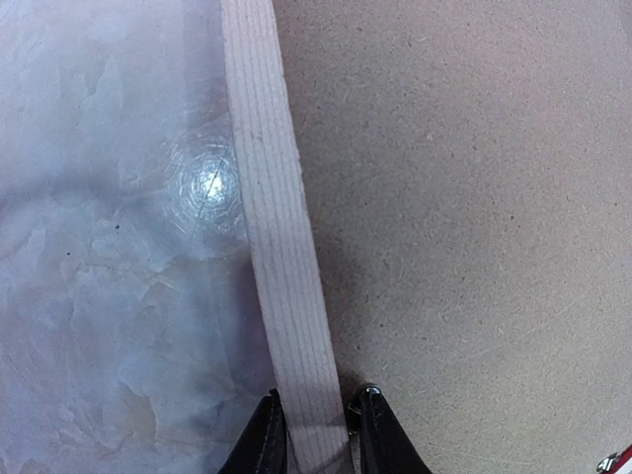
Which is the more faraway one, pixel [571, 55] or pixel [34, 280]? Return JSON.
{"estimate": "pixel [571, 55]"}
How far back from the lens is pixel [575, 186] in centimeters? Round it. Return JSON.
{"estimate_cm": 12}
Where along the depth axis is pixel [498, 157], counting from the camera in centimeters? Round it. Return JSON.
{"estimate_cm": 11}
